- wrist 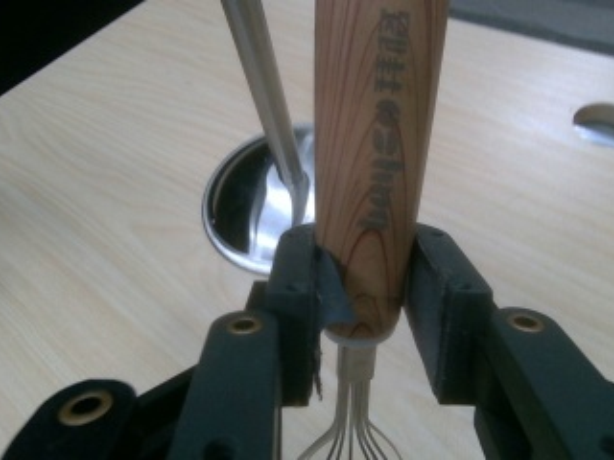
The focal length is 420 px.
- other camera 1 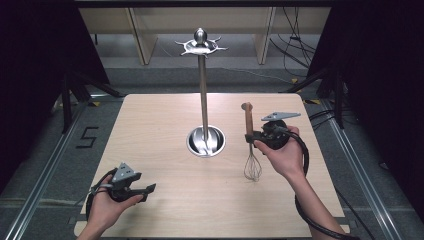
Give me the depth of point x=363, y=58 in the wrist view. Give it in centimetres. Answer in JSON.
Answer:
{"result_cm": 7.5}
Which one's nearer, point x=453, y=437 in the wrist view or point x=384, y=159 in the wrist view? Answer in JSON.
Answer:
{"result": "point x=384, y=159 in the wrist view"}
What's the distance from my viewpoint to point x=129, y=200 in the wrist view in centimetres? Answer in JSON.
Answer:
{"result_cm": 34.6}
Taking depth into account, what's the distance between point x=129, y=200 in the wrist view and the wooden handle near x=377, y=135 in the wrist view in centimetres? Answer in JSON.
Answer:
{"result_cm": 31.0}
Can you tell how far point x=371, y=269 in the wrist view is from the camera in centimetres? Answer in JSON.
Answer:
{"result_cm": 9.0}
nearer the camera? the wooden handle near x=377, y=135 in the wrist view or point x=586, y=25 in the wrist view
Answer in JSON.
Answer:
{"result": "wooden handle near x=377, y=135 in the wrist view"}
